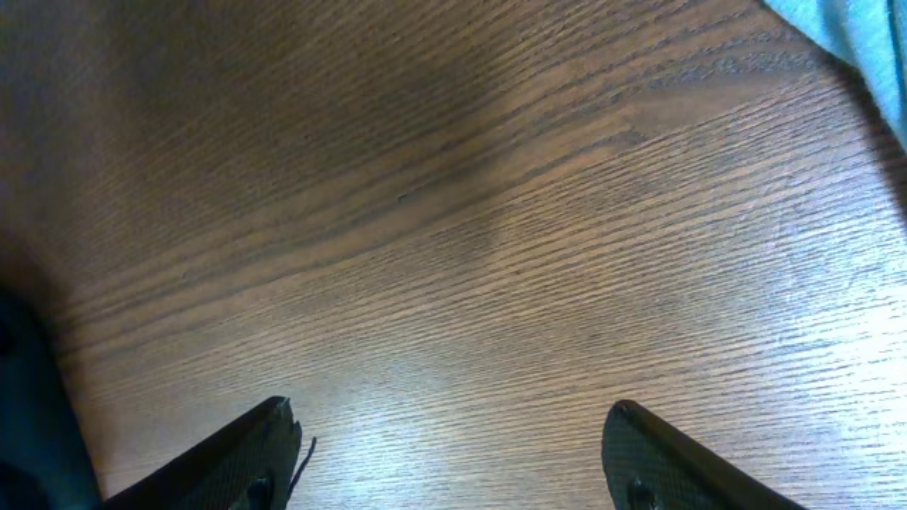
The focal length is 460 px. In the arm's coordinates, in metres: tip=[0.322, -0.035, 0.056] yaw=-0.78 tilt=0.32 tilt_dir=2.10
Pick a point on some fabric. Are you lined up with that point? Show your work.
Fabric: pixel (858, 27)
Where the gripper would land: (510, 294)
Error right in the image ≈ 0.074 m
Error up in the image ≈ 0.077 m
Image right, in the arm's axes = (cos(yaw), sin(yaw)) = (cos(-0.78), sin(-0.78)) = (0.711, -0.703)
Image up, in the arm's axes = (-sin(yaw), cos(yaw)) = (0.703, 0.711)
Move = error right × image right + error up × image up = 0.074 × (0.711, -0.703) + 0.077 × (0.703, 0.711) = (0.107, 0.003) m
Target = tip + move = (0.322, -0.035) + (0.107, 0.003) = (0.429, -0.032) m
Distance to move = √(0.107² + 0.003²) = 0.107 m
Lined up (within 0.02 m)? 0.107 ≥ 0.02, so no
